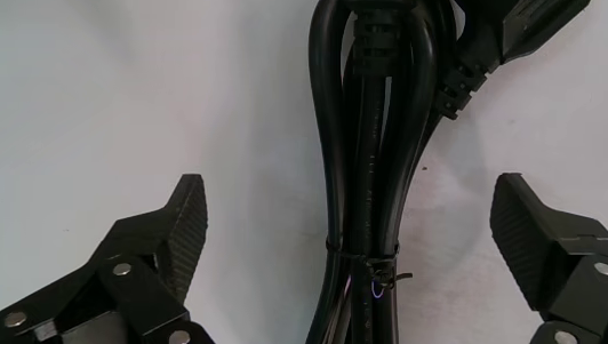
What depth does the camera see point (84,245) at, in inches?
Around 8.6 inches.
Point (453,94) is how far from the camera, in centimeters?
Around 14.1 centimeters.
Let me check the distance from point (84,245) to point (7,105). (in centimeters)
Around 6.7 centimeters.
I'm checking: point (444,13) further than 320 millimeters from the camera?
No.
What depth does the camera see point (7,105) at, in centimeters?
Around 21.3 centimeters.
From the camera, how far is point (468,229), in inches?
Around 6.8 inches.
